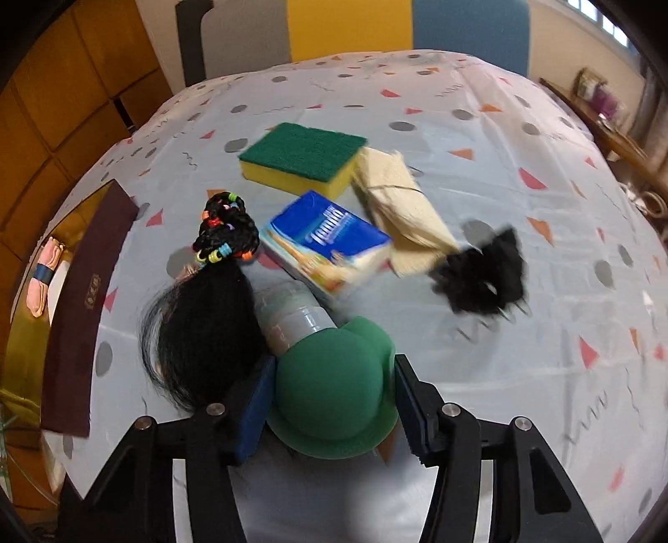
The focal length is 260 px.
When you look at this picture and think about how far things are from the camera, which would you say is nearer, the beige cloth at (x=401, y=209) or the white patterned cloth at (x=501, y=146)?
The beige cloth.

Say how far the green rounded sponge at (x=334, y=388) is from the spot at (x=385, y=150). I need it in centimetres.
22.9 cm.

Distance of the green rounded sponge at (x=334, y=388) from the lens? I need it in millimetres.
102 mm.

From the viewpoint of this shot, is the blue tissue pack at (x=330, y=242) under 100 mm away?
No.

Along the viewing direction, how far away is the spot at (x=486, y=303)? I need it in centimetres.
13.1 cm.

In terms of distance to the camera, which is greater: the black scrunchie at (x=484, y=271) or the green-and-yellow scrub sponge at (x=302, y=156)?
The green-and-yellow scrub sponge.

